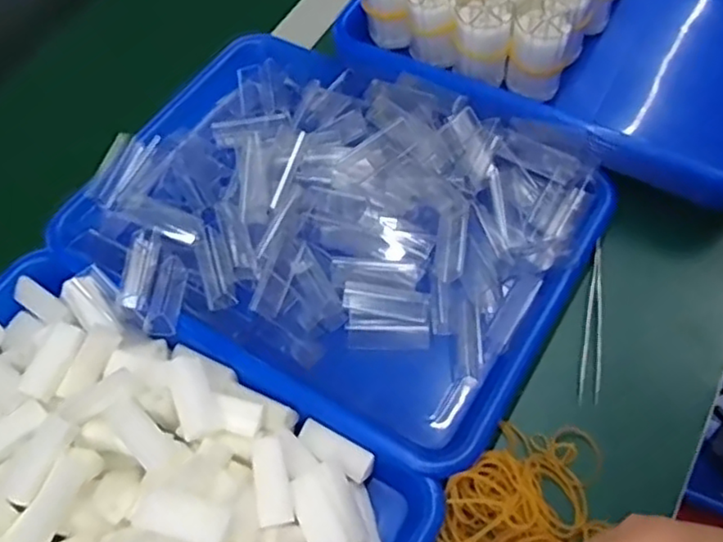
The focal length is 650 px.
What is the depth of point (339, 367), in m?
0.42
